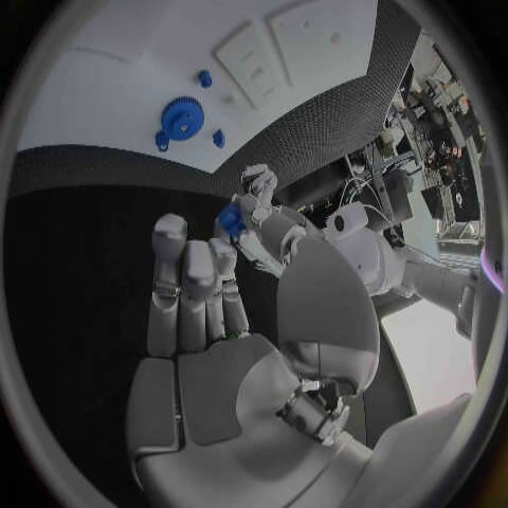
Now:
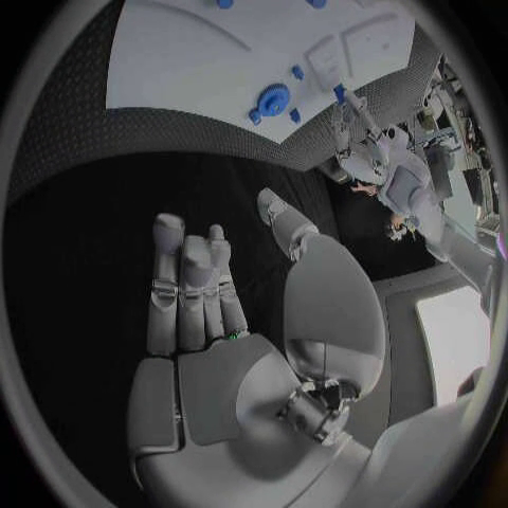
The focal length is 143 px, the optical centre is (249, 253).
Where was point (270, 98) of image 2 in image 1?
[174, 117]
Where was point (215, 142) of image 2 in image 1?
[128, 173]
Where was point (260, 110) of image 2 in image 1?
[166, 132]
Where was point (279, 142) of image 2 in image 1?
[211, 172]
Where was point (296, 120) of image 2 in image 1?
[219, 144]
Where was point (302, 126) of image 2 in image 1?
[235, 152]
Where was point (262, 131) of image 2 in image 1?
[184, 160]
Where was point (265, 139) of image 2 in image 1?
[191, 168]
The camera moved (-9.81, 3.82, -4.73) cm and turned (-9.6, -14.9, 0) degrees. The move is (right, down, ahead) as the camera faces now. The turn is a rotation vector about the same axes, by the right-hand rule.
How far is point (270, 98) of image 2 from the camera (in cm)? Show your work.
Match in image 1: (174, 117)
Lens distortion: too large to triangulate
Estimated depth ≈ 18.5 cm
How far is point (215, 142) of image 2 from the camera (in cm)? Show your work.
Match in image 1: (128, 173)
Lens distortion: too large to triangulate
Estimated depth ≈ 26.7 cm
